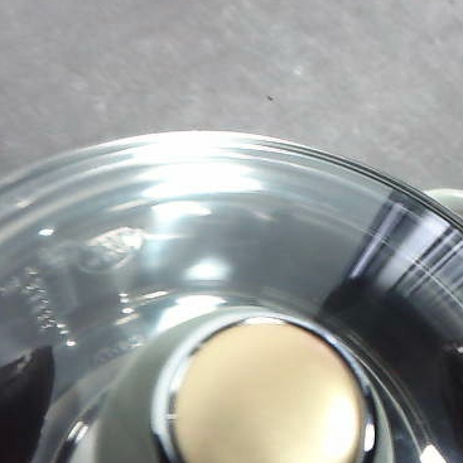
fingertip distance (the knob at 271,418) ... 1.8 centimetres
